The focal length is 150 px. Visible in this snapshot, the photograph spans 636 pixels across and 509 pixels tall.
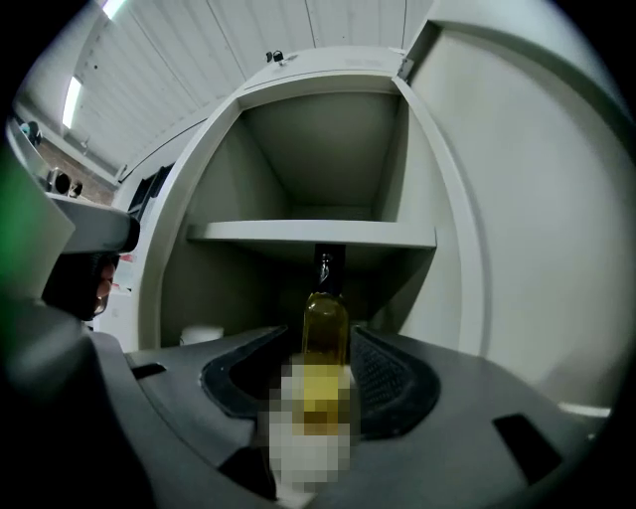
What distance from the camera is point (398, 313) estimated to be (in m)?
0.19

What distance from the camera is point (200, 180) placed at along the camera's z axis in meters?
0.17

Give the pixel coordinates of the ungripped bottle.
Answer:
[324, 336]

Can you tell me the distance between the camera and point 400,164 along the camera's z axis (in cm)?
20.6

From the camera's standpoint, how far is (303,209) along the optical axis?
0.55 m

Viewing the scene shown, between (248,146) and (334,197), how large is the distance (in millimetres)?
303

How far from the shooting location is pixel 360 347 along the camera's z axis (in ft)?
0.27

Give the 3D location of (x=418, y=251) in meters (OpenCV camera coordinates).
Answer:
(0.112, -0.003, 0.152)

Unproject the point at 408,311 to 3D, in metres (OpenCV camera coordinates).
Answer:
(0.109, 0.071, 0.162)

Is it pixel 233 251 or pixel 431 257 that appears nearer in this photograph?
pixel 431 257

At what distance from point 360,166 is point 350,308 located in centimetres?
40.4

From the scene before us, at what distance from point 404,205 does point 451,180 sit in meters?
0.14

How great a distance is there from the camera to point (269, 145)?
291 millimetres

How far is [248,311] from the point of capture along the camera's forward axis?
0.974ft

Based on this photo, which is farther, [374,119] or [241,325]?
[241,325]

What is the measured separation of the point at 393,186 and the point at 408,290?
197mm

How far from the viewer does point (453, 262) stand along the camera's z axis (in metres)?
0.09

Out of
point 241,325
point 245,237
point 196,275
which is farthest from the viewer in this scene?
point 241,325
